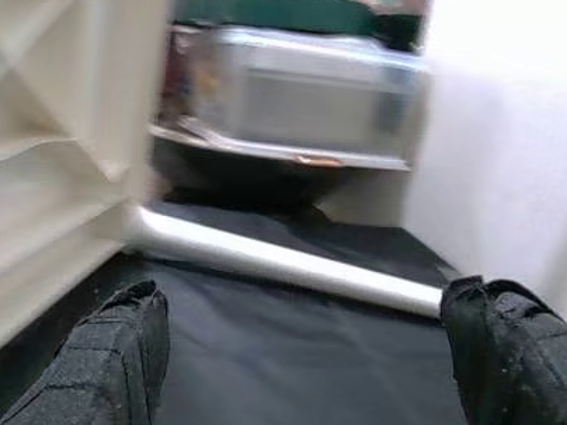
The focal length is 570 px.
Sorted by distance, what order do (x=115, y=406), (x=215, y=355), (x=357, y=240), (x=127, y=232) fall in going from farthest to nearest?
(x=357, y=240) → (x=127, y=232) → (x=215, y=355) → (x=115, y=406)

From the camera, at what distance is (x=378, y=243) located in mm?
693

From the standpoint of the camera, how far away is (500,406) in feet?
0.262

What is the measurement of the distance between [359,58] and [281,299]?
486mm

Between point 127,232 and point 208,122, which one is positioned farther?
point 208,122

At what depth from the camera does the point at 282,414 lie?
0.314m

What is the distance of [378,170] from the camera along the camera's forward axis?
0.894m

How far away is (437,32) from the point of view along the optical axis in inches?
33.22

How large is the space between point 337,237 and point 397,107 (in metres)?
0.267

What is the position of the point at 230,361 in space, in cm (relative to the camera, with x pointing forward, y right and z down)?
(35.7, -3.3, 9.5)

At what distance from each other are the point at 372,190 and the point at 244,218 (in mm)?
281

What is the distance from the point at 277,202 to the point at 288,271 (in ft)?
0.991

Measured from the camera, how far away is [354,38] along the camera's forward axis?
0.826 m

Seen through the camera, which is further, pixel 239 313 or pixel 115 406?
pixel 239 313

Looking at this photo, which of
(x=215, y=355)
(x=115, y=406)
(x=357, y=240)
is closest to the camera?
(x=115, y=406)

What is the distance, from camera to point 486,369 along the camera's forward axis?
8.5 cm

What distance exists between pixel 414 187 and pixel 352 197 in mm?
110

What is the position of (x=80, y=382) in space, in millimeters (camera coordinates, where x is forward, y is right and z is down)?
(68, -25, 21)

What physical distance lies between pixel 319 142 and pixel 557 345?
77.3 centimetres

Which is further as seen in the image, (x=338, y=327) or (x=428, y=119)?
(x=428, y=119)

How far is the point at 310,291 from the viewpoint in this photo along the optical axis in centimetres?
47.4

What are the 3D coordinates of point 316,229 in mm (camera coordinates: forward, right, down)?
(711, 42, 21)

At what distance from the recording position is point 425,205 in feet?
2.843
